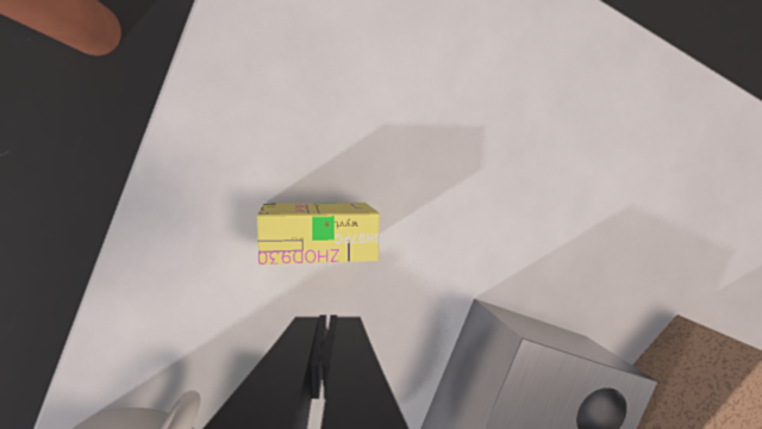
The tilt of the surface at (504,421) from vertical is 90 degrees.
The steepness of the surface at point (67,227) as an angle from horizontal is 0 degrees.
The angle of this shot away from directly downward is 14 degrees.
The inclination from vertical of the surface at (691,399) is 0 degrees.
